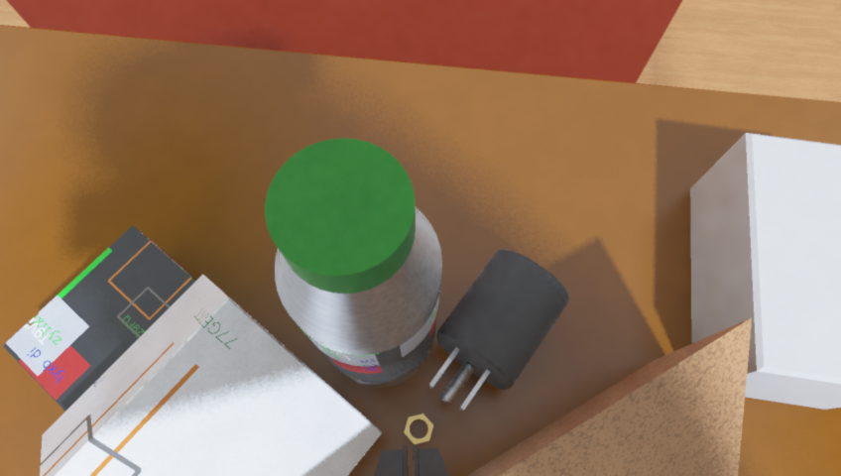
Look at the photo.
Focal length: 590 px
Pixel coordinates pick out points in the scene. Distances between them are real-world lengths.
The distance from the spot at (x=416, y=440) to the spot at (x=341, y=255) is 0.122 m.
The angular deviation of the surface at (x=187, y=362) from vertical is 48°.
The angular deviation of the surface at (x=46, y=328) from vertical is 90°.
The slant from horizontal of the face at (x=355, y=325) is 70°.
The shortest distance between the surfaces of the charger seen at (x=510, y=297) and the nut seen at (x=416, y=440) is 0.010 m.
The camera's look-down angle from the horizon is 69°.
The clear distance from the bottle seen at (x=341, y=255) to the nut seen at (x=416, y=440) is 0.013 m.
